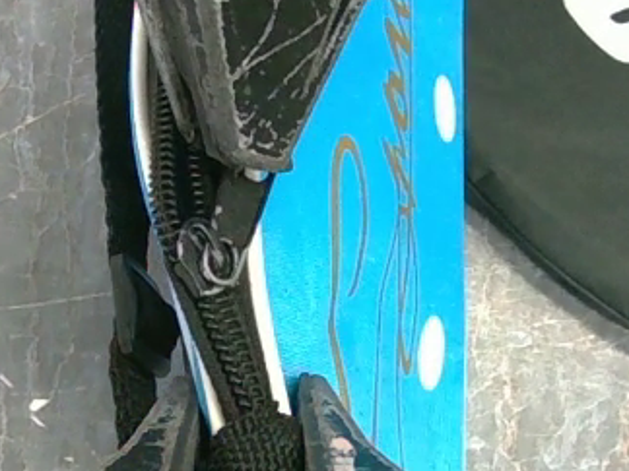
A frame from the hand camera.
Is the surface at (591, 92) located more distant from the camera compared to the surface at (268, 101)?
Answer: yes
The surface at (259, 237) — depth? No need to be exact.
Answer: 0.13 m
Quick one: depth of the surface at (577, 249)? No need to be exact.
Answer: 0.34 m
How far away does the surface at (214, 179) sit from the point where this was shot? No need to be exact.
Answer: 0.12 m
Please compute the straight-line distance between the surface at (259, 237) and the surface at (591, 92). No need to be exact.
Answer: 0.26 m
